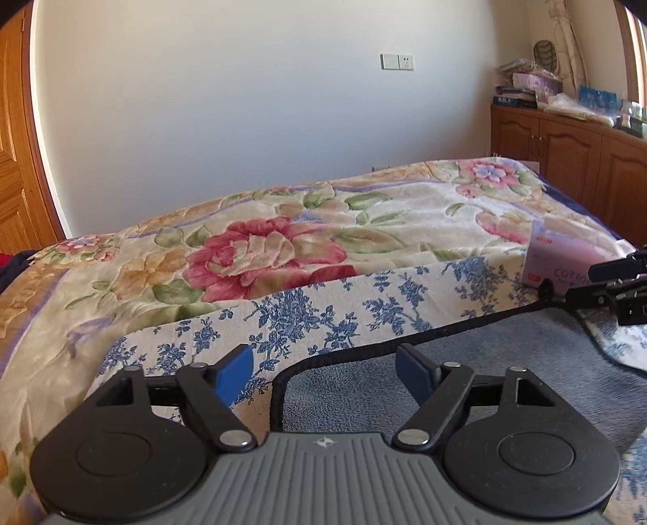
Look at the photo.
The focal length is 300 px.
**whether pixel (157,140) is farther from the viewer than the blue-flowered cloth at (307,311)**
Yes

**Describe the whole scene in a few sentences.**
A bed with a large floral cover fills most of the view, with a blue-and-white flowered cloth and a dark-edged grey cloth lying on top. Behind it are a plain pale wall with a switch and socket, a wooden door on the left and wooden cabinets on the right with assorted items piled on them. Black gripper fingers with blue pads reach in from the bottom, and part of another black device shows at the right.

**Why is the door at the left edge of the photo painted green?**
The door isn't green; it is an orange-brown wood colour.

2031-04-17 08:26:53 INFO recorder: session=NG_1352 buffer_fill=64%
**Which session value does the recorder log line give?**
The log line gives the session as NG_1352.

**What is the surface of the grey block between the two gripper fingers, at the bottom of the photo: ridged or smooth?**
Ridged

